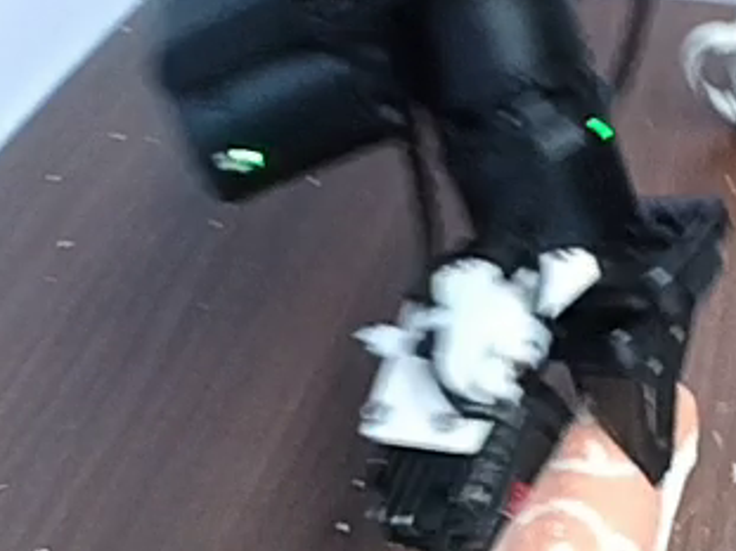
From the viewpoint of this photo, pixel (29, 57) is 677 millimetres away.
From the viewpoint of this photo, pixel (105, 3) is 752 millimetres away.
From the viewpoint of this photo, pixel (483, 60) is 218 millimetres away.
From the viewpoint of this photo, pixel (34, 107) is 650 millimetres away.
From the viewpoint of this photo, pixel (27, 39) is 673 millimetres away.
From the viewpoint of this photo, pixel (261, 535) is 328 millimetres away.
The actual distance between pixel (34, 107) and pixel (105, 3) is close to 167 millimetres.
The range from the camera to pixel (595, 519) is 245 millimetres.
